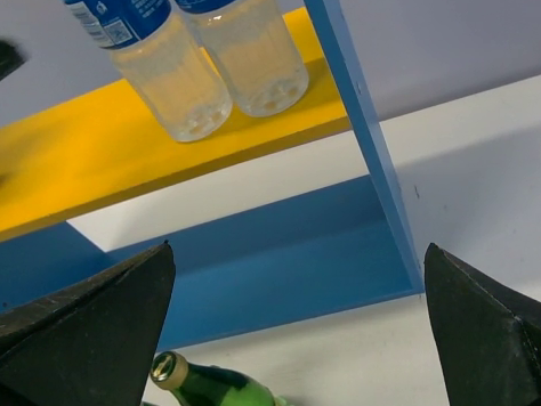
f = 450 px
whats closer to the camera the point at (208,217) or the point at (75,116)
The point at (75,116).
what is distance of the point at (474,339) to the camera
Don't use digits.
Ten centimetres.
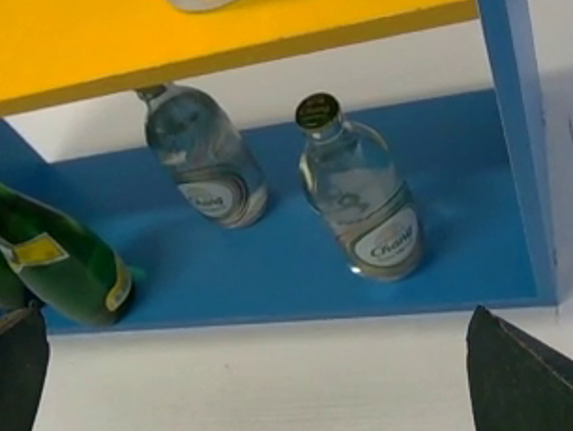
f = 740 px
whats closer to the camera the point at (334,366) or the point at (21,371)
The point at (21,371).
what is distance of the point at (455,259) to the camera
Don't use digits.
Fifty-four centimetres.
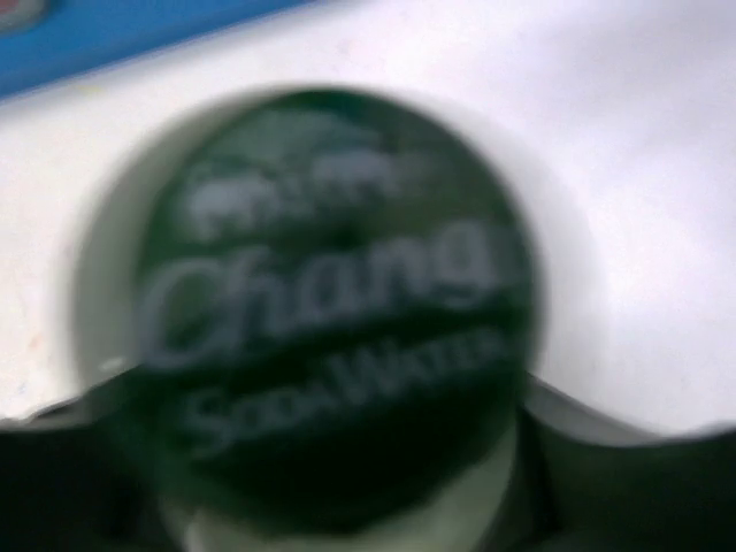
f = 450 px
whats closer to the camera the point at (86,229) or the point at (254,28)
The point at (86,229).
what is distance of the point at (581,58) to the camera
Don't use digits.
Twenty-seven centimetres.
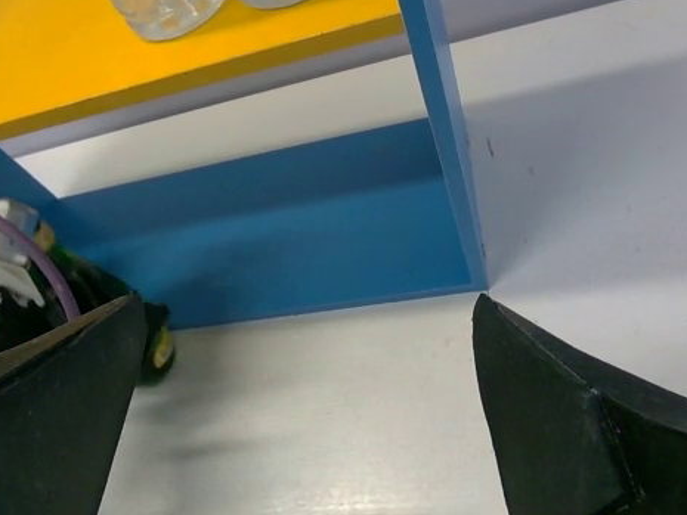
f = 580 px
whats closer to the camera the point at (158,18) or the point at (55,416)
The point at (55,416).
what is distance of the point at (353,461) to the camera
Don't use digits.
Forty-four centimetres.
